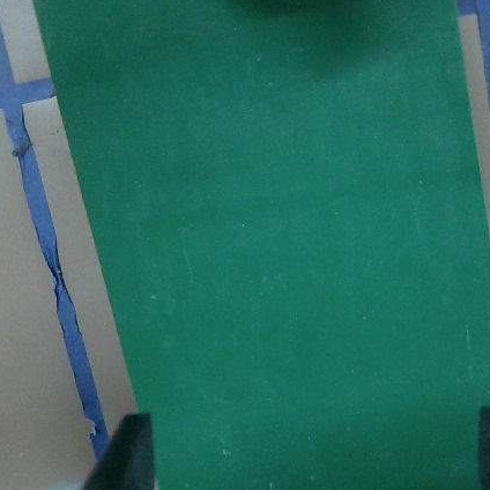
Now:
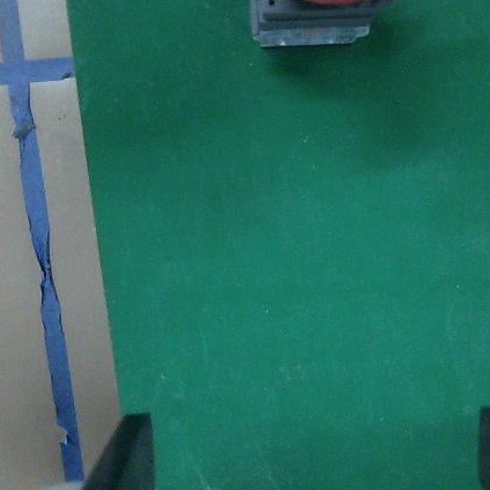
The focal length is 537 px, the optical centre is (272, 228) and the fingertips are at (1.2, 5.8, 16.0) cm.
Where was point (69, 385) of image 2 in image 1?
[92, 380]
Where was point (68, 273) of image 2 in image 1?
[78, 275]
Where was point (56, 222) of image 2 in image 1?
[61, 230]
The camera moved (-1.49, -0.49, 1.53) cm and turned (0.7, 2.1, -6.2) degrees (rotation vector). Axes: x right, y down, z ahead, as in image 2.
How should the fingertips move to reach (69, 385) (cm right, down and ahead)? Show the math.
Match in image 1: (92, 380)
Lens distortion: small
Corrected for the turn = (92, 380) rotated by (-0.7, -2.1, 6.2) degrees = (53, 367)
Disparity in y = 367 − 385 = -18 px
Pixels from centre = 367 − 228 = 139 px
Depth = (focal length × move down − pixels from centre × move ahead) / disparity = (537 × (-0.49) − 139 × 1.53) / (-18) = (-263.13 − 212.67) / (-18) = -475.8 / (-18) = 26.4 cm
Right of the camera = (x − centre x) × depth / focal length = (69 − 272) × 26.4 / 537 = -10.0 cm
Down from the camera = (y − centre y) × depth / focal length = (385 − 228) × 26.4 / 537 = 7.7 cm
From the fingertips = (right, down, depth) − fingertips = (-10.0, 7.7, 26.4) − (1.2, 5.8, 16.0) = (-11.2, 1.9, 10.4) cm
If I closed now, would that point be between the fingertips? no
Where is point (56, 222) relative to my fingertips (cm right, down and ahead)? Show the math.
Match in image 1: (61, 230)
Lens distortion: small
Corrected for the turn = (61, 230) rotated by (-0.7, -2.1, 6.2) degrees = (39, 212)
Disparity in x = 39 − 56 = -17 px
Pixels from centre = 39 − 272 = -233 px
Depth = (focal length × move right − pixels from centre × move ahead) / disparity = (537 × (-1.49) − (-233) × 1.53) / (-17) = (-800.13 − (-356.49)) / (-17) = -443.64 / (-17) = 26.1 cm
Right of the camera = (x − centre x) × depth / focal length = (56 − 272) × 26.1 / 537 = -10.5 cm
Down from the camera = (y − centre y) × depth / focal length = (222 − 228) × 26.1 / 537 = -0.3 cm
From the fingertips = (right, down, depth) − fingertips = (-10.5, -0.3, 26.1) − (1.2, 5.8, 16.0) = (-11.7, -6.1, 10.1) cm
If I closed now, would that point be between the fingertips? no
